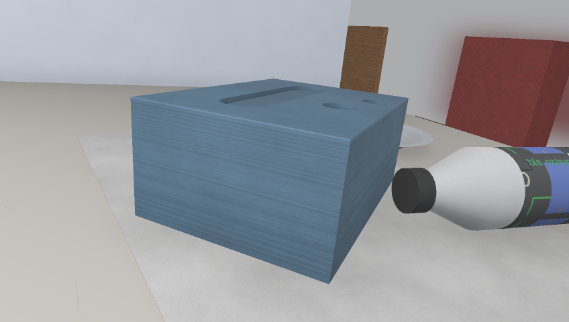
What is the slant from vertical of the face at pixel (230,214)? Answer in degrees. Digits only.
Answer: 0
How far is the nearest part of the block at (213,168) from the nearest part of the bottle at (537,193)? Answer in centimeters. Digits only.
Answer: 1.0
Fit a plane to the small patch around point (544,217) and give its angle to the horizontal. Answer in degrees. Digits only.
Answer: 67
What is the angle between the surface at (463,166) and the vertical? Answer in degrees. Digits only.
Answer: 57
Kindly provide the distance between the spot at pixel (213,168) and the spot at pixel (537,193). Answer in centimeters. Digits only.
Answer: 20.7
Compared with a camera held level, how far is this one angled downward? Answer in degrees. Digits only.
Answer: 18
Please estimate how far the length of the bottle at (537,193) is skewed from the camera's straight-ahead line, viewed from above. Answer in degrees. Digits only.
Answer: 72
